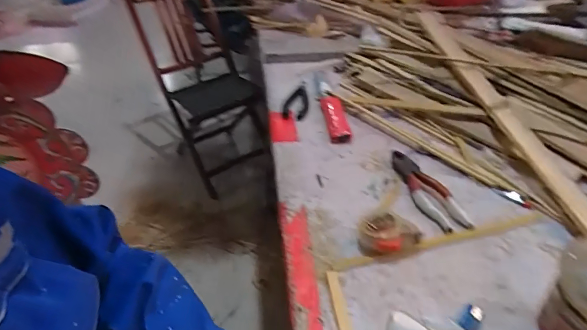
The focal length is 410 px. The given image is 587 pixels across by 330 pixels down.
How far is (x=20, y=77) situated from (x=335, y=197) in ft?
4.111

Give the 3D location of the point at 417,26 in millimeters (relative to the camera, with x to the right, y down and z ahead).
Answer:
(319, -357, 1047)

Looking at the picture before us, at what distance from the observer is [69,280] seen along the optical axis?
0.284 m

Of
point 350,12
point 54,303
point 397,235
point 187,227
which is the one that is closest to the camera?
point 54,303

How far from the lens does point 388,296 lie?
460mm

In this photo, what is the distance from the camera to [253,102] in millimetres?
1733

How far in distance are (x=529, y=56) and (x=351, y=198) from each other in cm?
63.5

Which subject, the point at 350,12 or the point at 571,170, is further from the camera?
the point at 350,12

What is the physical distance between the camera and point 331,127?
2.434 feet

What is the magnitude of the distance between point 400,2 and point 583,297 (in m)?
1.079

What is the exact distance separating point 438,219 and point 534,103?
1.212 feet

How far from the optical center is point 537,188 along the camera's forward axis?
0.593m

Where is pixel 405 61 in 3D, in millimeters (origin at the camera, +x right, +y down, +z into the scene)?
(254, -234, 922)

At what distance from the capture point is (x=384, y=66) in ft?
3.081

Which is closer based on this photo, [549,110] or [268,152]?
[549,110]

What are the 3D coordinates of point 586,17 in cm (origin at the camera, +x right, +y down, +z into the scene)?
(77.7, -39.1, 107.9)

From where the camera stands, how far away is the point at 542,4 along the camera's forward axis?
1.185 meters

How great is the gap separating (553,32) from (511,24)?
10.1 cm

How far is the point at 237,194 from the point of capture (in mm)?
1880

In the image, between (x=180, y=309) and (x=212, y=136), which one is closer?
(x=180, y=309)

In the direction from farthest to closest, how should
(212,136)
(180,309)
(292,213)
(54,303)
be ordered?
(212,136) → (292,213) → (180,309) → (54,303)

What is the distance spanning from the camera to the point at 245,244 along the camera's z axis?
59.14 inches

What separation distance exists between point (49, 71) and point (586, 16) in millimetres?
1594
